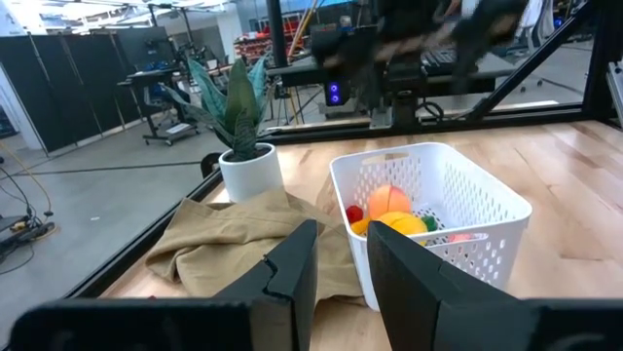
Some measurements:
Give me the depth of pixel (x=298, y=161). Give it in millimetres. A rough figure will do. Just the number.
669
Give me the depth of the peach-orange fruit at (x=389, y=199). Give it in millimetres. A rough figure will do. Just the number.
365
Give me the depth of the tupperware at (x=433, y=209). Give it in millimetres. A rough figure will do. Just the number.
417
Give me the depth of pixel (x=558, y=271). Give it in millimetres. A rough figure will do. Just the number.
287
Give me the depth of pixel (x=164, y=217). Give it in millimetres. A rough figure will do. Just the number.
479
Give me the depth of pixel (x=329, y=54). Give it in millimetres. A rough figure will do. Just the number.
307
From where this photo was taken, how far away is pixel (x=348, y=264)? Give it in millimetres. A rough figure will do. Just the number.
339
